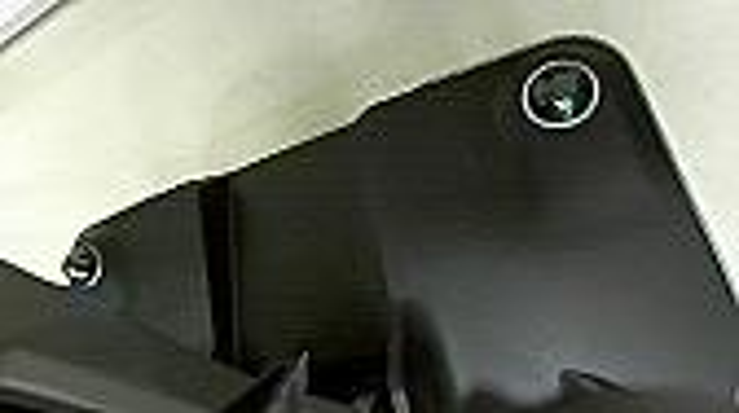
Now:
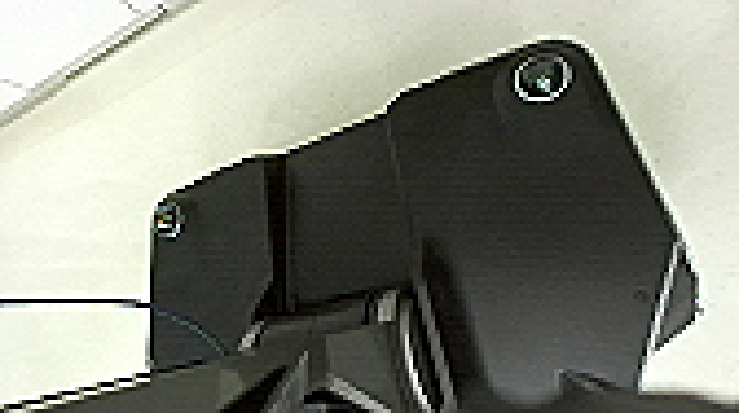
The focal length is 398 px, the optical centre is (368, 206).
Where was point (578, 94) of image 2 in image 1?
[609, 117]
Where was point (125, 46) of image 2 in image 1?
[44, 22]
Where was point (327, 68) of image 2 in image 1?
[286, 51]
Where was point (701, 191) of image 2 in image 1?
[728, 207]
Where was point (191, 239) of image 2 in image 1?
[114, 285]
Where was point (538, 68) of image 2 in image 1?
[556, 82]
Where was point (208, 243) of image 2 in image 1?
[136, 293]
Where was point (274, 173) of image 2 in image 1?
[212, 203]
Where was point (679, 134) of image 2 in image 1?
[704, 138]
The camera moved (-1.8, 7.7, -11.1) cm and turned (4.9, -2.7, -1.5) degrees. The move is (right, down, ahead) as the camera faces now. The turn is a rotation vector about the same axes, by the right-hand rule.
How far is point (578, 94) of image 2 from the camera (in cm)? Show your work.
Same point in image 1: (609, 117)
Lens distortion: small
Corrected for the turn = (609, 117) rotated by (-4.9, 2.7, 1.5) degrees = (633, 157)
Disparity in y = 157 - 94 = 63 px
Pixels from centre = 157 - 206 = -49 px
Depth = (focal length * move down - pixels from centre * move ahead) / disparity = (398 * 7.7 - (-49) * (-11.1)) / 63 = (3064.6 - 543.9) / 63 = 2520.7 / 63 = 40.0 cm
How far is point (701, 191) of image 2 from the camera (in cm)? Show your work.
Same point in image 1: (728, 207)
Lens distortion: small
Corrected for the turn = (728, 207) rotated by (-4.9, 2.7, 1.5) degrees = (765, 252)
Disparity in x = 765 - 701 = 64 px
Pixels from centre = 765 - 368 = 397 px
Depth = (focal length * move right - pixels from centre * move ahead) / disparity = (398 * (-1.8) - 397 * (-11.1)) / 64 = (-716.4 - (-4406.7)) / 64 = 3690.3 / 64 = 57.7 cm
